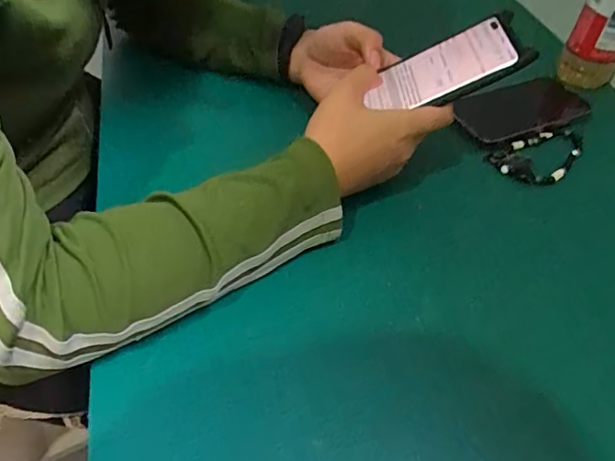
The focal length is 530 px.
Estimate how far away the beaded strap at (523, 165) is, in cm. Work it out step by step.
Edges: (492, 166), (582, 138)
True size ≈ 9.6 cm
Size in pixels = sqrt((582 - 492)^2 + (166 - 138)^2) = 94 px
Depth = focal length * true size / size in pixels = 530 * 9.6 / 94 = 54.1 cm
